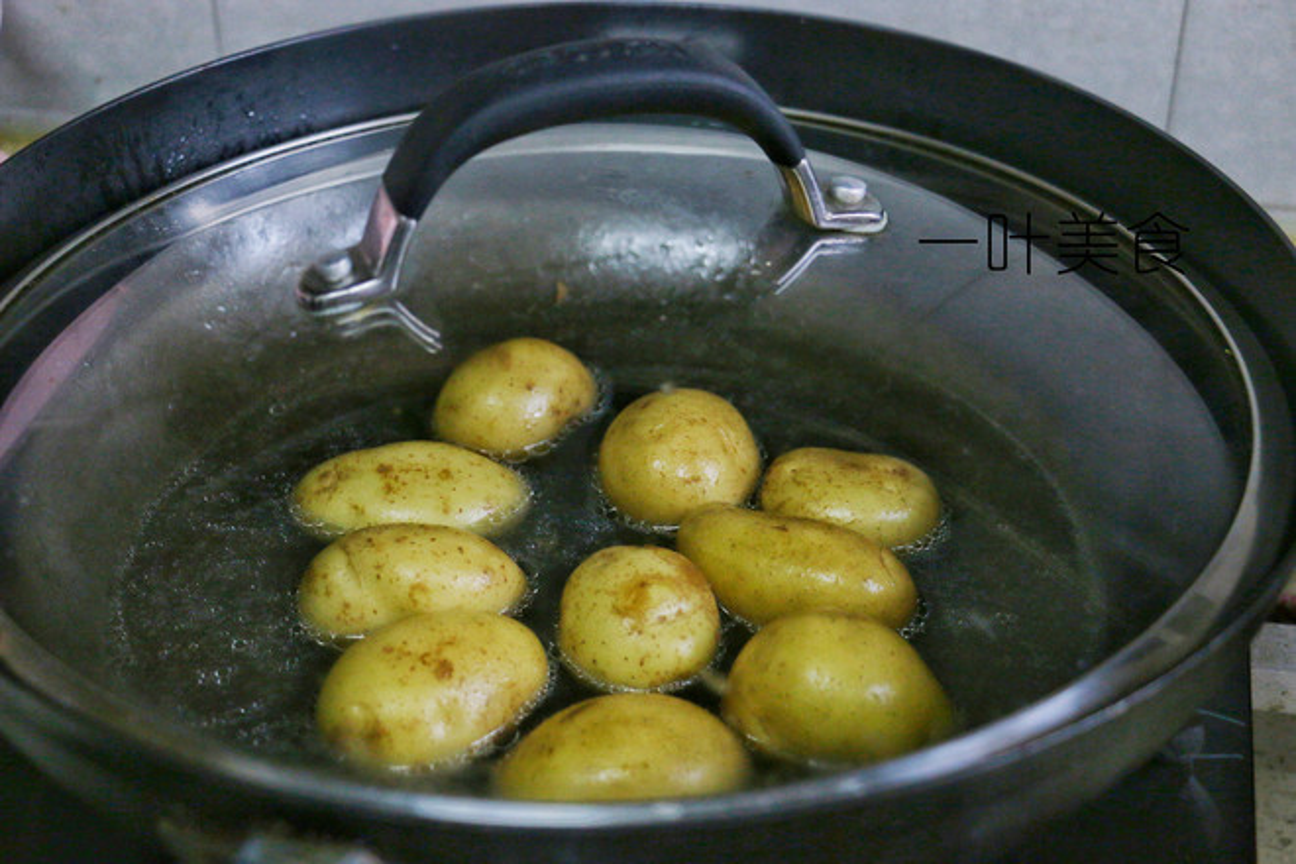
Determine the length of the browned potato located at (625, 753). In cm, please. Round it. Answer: 6
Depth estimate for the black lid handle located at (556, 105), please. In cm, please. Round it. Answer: 55
